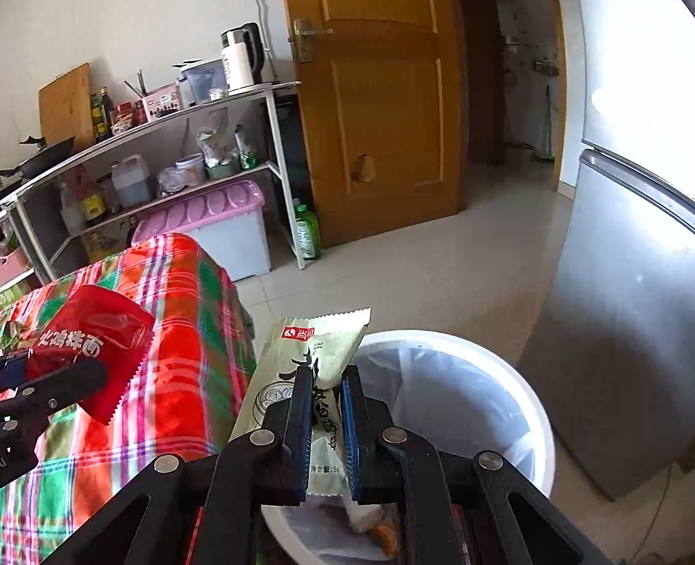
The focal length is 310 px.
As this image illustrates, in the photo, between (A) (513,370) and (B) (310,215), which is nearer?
(A) (513,370)

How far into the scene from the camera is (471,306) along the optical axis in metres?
1.018

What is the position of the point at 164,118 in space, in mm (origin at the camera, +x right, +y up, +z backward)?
(-548, 517, -741)

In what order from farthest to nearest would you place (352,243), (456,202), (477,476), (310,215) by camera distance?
(456,202) > (352,243) > (310,215) > (477,476)

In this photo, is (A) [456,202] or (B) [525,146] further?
(B) [525,146]

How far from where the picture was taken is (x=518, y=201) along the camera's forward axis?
174.3 cm

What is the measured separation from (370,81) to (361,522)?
4.243ft

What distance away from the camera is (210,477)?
0.204ft

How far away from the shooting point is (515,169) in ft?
7.606

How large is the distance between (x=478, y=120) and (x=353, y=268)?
1.957m

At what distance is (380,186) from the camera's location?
1296 millimetres

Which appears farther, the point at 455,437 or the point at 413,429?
the point at 413,429

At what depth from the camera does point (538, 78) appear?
224.8 centimetres

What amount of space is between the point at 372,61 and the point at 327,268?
859 mm

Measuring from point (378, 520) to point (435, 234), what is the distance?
4.262 ft

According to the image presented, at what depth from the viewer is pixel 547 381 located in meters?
0.597

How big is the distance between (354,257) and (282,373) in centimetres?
117.4

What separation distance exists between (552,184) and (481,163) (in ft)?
2.134

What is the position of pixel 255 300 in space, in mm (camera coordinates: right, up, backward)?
(-338, -63, -1108)

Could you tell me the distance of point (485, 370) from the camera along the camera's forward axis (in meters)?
0.265

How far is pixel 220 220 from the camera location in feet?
3.316

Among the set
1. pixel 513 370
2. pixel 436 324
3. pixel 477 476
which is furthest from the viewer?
pixel 436 324

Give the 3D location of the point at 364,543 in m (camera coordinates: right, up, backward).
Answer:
(0.025, -0.271, -0.241)
